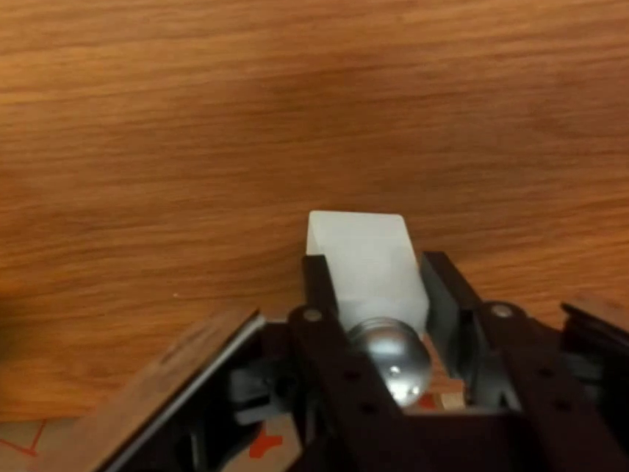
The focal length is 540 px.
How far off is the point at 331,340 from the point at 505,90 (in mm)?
121

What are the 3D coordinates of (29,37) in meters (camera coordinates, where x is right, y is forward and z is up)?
(-0.093, 0.172, 0.065)

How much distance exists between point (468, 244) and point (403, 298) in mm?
75

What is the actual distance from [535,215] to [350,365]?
14.2 centimetres

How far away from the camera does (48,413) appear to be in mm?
251

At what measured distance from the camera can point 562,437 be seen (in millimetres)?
83

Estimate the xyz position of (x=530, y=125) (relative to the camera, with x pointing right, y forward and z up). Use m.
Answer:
(0.077, 0.196, 0.039)

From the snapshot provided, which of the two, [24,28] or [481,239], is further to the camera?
[481,239]

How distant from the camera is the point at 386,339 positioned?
14.8 cm

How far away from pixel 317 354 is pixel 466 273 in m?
0.14

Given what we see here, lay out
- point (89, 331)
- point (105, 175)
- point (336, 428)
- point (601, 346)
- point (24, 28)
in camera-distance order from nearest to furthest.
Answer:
point (336, 428) < point (601, 346) < point (24, 28) < point (105, 175) < point (89, 331)

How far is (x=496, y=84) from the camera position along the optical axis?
18.8 centimetres

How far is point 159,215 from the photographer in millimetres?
205

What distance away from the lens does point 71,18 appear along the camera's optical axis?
0.17 meters

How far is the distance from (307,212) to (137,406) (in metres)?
0.12

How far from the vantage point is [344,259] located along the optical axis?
0.561 feet

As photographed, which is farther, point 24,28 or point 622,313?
point 24,28

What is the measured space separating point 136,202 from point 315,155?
0.231 feet

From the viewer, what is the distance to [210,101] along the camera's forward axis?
0.607 feet

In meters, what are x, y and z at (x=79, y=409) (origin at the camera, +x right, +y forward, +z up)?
(-0.112, 0.252, -0.083)

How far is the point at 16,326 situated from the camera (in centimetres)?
22.7

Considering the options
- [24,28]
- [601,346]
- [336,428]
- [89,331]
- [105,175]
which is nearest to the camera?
[336,428]

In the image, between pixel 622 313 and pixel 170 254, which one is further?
pixel 170 254
